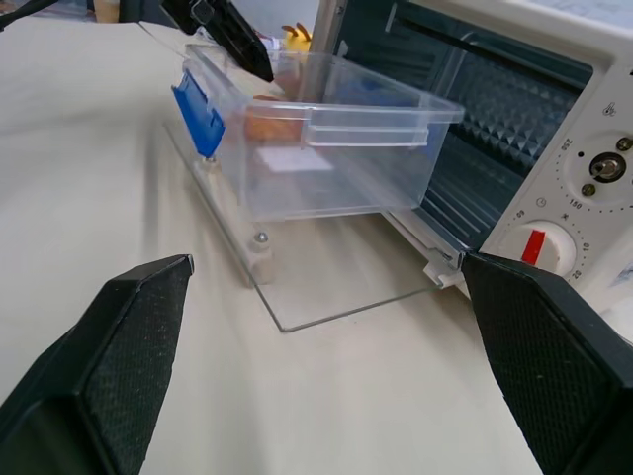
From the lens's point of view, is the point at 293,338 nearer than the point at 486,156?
Yes

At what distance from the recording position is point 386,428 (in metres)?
0.20

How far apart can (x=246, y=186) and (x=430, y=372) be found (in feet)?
0.51

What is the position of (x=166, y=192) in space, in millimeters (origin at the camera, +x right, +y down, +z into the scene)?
(-121, -36, 327)

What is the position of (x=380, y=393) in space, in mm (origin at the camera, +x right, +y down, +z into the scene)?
(39, 88, 216)

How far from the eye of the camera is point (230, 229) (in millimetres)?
297

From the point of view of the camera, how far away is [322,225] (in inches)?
13.25

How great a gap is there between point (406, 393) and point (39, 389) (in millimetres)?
201

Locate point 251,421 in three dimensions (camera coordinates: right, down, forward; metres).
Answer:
(-0.029, 0.090, 0.189)

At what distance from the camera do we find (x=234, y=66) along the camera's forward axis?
352mm

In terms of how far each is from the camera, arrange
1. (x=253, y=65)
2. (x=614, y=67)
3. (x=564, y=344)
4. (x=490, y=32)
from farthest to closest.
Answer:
(x=253, y=65) → (x=490, y=32) → (x=614, y=67) → (x=564, y=344)

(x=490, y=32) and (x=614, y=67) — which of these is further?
(x=490, y=32)

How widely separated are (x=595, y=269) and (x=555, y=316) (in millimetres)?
192

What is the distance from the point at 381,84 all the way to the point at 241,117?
17.6 centimetres

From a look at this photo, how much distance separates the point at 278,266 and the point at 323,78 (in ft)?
0.71

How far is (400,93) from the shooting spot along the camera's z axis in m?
0.32

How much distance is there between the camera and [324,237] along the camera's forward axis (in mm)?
322

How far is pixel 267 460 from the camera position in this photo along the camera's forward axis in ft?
0.57

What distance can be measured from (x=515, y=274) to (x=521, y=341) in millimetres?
13

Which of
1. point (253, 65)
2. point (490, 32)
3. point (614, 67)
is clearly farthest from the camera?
point (253, 65)

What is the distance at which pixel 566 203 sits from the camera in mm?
221

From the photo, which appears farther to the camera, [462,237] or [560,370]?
[462,237]

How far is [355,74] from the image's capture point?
359mm
